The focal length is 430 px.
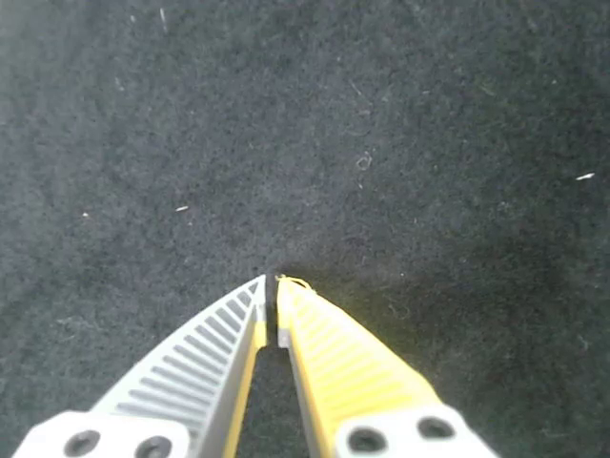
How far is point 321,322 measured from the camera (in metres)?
0.107

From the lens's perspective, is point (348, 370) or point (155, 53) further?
point (155, 53)

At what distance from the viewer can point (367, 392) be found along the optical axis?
0.086 meters

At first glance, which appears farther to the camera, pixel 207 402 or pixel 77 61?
pixel 77 61

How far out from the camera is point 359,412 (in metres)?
0.082

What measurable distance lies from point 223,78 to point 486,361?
11.6cm

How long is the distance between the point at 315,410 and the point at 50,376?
0.302ft

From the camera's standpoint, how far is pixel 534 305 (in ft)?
0.439

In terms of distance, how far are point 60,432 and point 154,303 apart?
0.198 ft

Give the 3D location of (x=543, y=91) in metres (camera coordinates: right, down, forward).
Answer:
(0.071, -0.038, 0.125)

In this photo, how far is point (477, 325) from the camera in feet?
0.439

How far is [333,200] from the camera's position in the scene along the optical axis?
5.01 inches

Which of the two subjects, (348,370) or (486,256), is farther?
(486,256)

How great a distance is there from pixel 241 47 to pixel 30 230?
80 mm

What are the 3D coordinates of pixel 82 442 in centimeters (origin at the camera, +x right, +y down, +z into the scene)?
(-3.5, 3.6, 7.2)

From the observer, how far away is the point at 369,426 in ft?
0.239

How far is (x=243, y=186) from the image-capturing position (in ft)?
0.413

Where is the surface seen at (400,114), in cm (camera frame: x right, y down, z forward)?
(3.0, -3.1, 12.5)

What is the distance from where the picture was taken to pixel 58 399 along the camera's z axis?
0.439 ft

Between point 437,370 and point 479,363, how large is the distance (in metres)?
0.014

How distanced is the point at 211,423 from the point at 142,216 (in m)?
0.068
